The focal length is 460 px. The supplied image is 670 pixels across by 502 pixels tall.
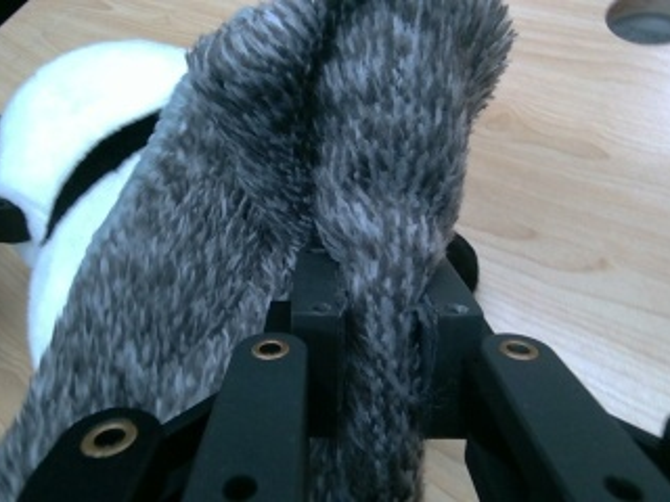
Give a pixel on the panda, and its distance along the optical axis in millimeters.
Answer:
(84, 116), 192 millimeters

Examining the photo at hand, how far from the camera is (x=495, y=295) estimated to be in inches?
8.47

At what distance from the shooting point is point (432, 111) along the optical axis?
0.263 feet

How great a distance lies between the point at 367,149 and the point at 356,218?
12mm

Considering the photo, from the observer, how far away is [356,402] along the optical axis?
0.079m

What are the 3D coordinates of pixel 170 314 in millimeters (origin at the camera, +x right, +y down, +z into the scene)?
(-35, 14, 95)

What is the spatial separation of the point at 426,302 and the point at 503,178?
185mm

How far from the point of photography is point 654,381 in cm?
18.5

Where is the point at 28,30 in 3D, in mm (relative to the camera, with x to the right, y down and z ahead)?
(-305, -220, 445)

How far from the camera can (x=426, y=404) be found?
0.258 feet

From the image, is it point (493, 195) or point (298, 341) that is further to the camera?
point (493, 195)

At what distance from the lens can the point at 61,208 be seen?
7.52 inches

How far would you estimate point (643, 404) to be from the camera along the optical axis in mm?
182

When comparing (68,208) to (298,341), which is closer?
(298,341)

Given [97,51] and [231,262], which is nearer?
[231,262]

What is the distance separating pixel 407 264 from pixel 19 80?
47.0cm

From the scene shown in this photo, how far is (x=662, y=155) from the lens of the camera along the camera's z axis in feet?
0.740

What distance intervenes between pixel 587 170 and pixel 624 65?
75mm
